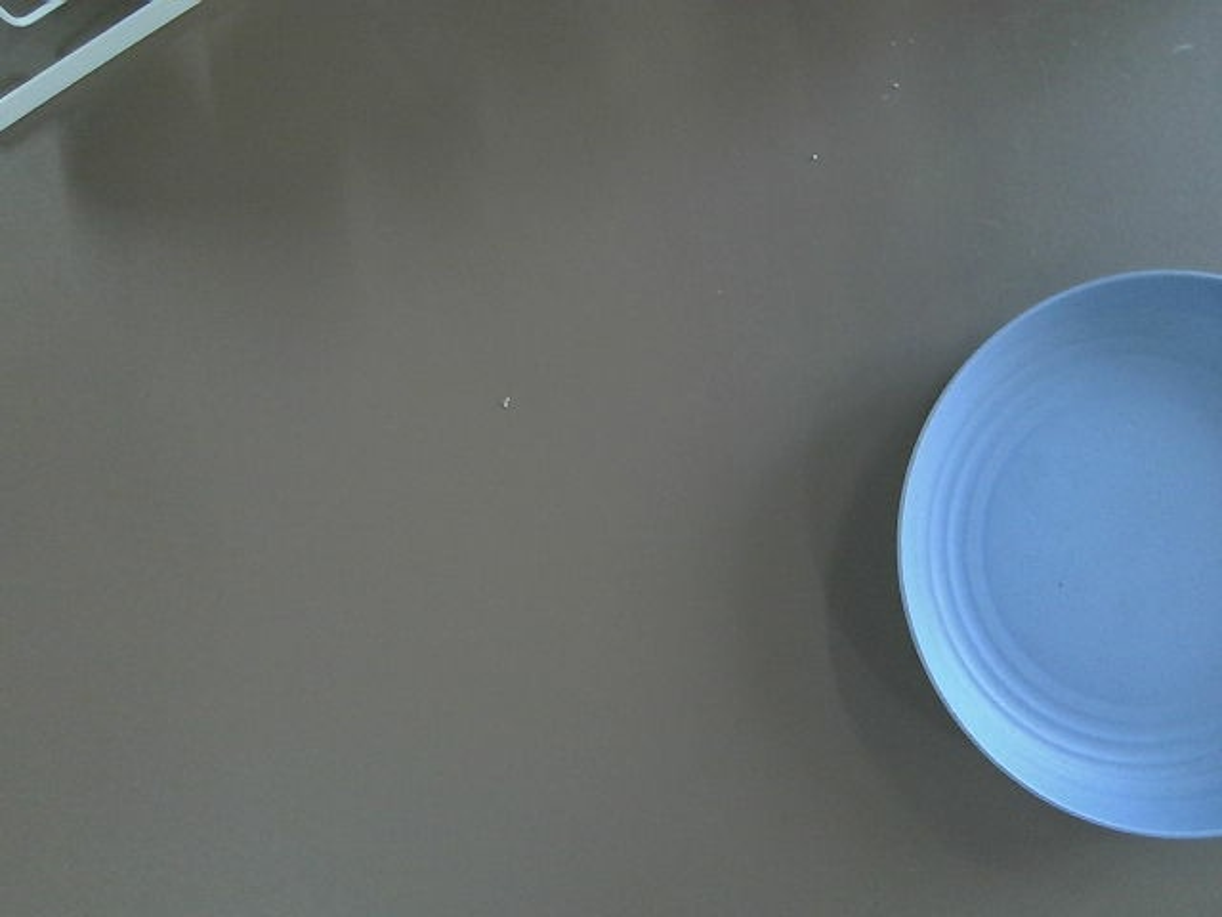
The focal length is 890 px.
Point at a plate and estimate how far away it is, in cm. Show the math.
Position in the image: (1089, 556)
Endpoints: (1059, 295), (1059, 807)
Size in the image = 807 - 295 = 512 px
Physical size: about 20.6 cm
Depth = focal length * physical size / size in the image = 890 * 20.6 / 512 = 35.8 cm
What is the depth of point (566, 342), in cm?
38.5
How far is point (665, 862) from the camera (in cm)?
37.2
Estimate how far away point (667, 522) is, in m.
0.380
